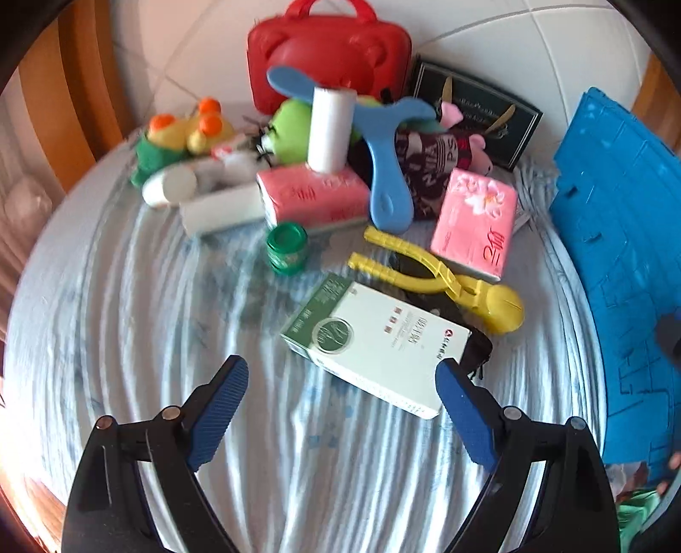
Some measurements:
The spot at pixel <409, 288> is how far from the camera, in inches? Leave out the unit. 9.2
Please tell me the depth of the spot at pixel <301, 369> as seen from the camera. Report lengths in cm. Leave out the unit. 21.7
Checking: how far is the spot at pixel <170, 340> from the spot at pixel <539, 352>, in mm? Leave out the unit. 402
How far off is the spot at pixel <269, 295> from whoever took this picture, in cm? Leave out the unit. 24.6
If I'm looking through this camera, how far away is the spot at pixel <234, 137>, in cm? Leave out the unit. 32.4
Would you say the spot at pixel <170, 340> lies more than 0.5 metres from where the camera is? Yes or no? No
